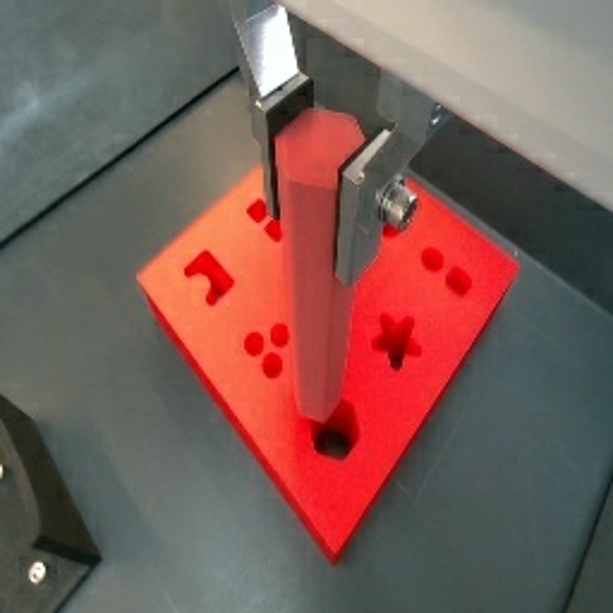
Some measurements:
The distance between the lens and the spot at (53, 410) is 31.9 centimeters.
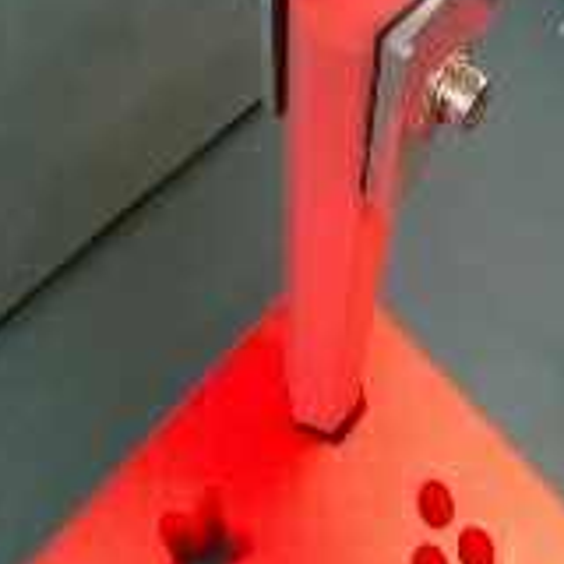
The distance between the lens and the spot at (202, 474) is 23.2 centimeters.
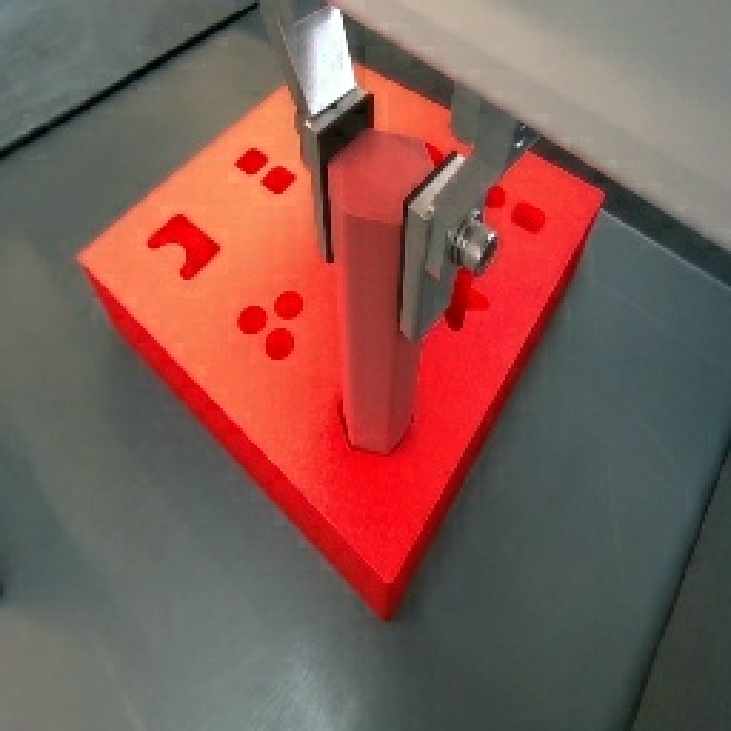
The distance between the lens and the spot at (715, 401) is 26.5 centimeters.
